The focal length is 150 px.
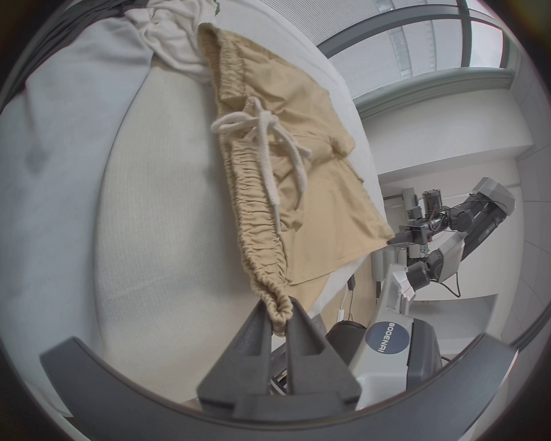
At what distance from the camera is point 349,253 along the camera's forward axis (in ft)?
0.927

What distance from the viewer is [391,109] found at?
1.230 meters

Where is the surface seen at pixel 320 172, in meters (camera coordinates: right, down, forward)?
(0.086, -0.092, 0.267)

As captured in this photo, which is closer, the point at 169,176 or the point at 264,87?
the point at 169,176

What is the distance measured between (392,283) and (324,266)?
0.978ft

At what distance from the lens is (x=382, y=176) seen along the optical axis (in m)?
1.652

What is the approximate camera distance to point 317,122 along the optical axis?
0.822 ft

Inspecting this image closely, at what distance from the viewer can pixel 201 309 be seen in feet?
0.328

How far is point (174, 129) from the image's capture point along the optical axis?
3.99 inches

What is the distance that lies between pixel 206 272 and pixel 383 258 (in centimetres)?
250.9

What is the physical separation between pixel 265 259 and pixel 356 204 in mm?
318

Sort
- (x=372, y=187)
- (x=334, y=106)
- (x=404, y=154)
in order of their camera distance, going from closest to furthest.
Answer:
(x=334, y=106), (x=372, y=187), (x=404, y=154)

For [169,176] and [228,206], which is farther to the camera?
[228,206]

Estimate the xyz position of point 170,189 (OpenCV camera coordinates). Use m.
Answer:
(-0.079, -0.024, 0.096)

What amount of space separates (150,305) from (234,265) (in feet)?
0.246

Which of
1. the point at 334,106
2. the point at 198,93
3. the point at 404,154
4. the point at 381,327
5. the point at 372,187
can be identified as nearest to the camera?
the point at 198,93

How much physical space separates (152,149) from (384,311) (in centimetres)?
42.3

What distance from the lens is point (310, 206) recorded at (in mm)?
223

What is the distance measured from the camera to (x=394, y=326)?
178mm

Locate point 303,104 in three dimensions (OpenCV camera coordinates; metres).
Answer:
(0.053, -0.218, 0.230)

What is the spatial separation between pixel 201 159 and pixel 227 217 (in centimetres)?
5.6

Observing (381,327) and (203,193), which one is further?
(381,327)

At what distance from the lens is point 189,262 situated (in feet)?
0.329
